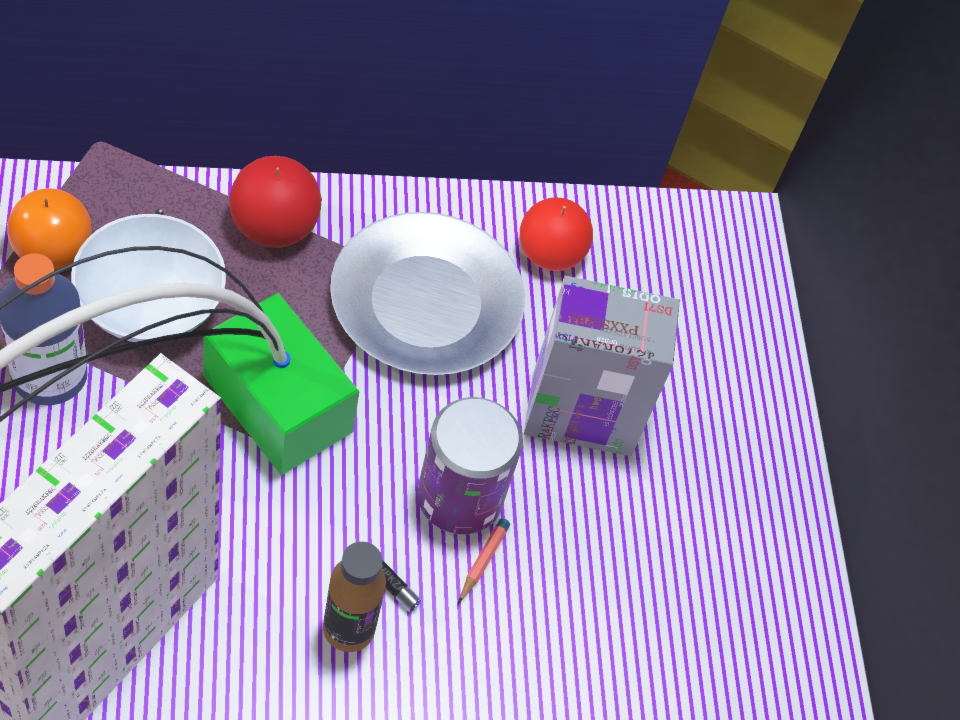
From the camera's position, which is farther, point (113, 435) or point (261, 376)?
point (261, 376)

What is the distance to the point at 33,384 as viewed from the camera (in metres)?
1.378

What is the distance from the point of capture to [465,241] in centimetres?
154.1

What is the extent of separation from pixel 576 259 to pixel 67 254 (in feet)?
1.487

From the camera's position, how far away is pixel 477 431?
52.18 inches

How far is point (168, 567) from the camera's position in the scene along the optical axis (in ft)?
4.006

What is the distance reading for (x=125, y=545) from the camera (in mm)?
1115

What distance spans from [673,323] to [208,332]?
0.373 m

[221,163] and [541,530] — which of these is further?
[221,163]

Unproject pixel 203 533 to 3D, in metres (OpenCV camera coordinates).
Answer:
(-0.207, 0.130, 1.243)

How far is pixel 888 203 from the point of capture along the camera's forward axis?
4.480 feet

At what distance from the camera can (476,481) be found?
1312 mm

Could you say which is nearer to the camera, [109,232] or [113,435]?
[113,435]

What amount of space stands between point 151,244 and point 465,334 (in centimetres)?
29.2

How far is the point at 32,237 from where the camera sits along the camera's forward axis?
1.427m

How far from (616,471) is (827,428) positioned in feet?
0.654

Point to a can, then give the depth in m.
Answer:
[469,465], 1.308 m

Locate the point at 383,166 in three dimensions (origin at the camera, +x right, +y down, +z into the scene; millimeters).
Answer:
(-121, -242, 2084)
